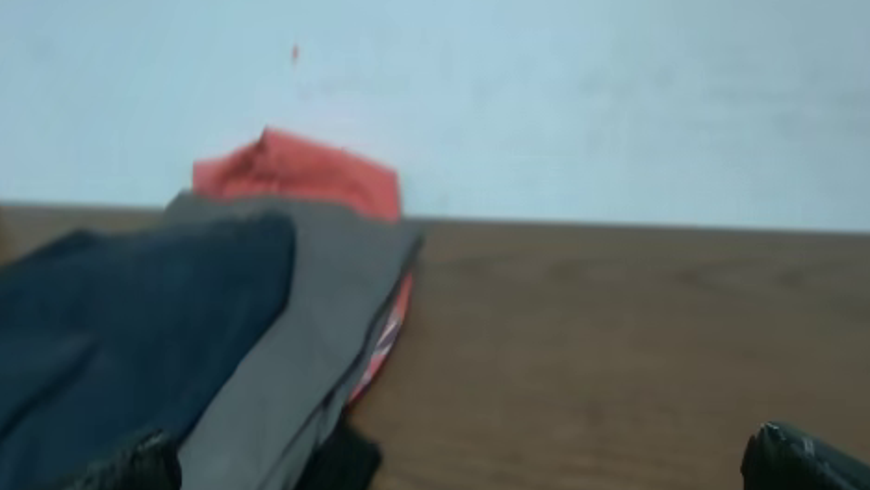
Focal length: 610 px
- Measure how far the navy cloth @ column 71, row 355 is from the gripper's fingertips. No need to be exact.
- 35 centimetres.
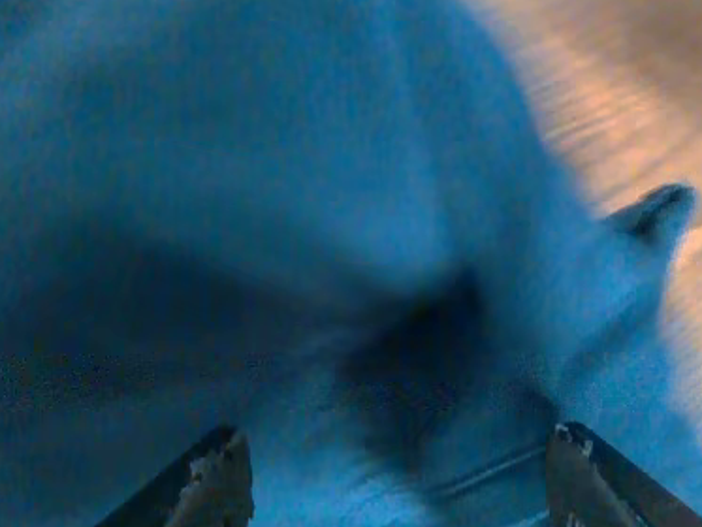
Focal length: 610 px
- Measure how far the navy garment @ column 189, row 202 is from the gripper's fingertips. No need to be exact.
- 14 centimetres.
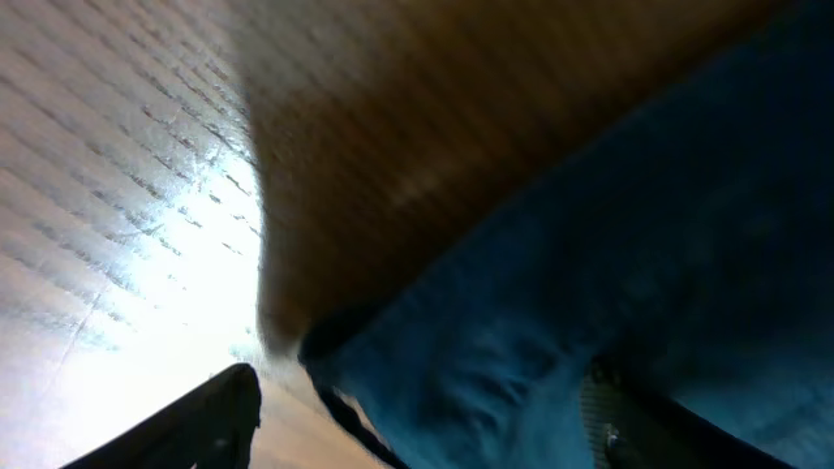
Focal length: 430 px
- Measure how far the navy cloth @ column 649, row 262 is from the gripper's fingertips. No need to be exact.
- 6 centimetres.
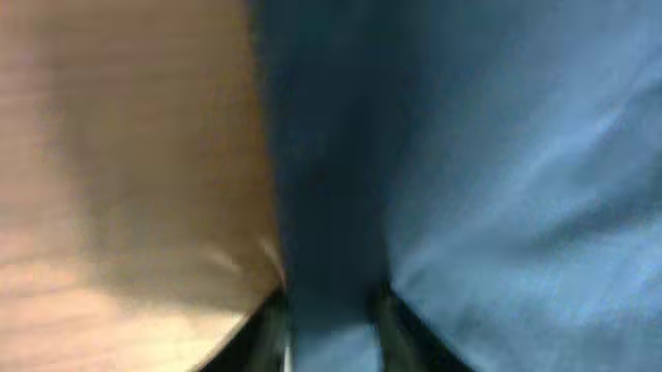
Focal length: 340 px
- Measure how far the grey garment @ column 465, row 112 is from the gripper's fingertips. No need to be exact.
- 6 centimetres.
